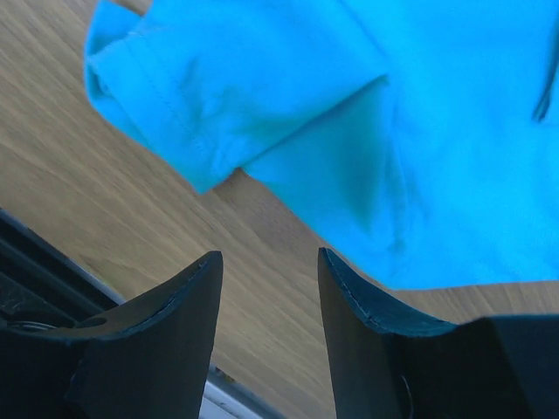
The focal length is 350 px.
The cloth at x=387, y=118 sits 14.8 centimeters from the camera.
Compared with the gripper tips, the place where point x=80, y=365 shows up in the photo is lower.
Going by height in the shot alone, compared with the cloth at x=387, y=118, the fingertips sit lower.
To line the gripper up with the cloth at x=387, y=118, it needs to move 5.1 centimeters to the right.
